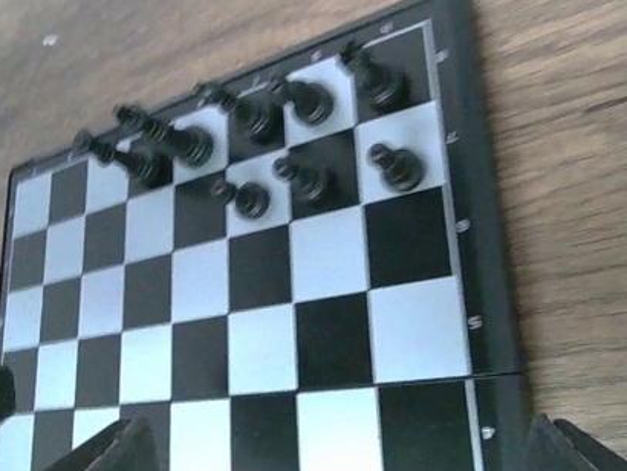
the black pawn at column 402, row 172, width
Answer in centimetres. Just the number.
1.2

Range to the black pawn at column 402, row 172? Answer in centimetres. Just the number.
20.2

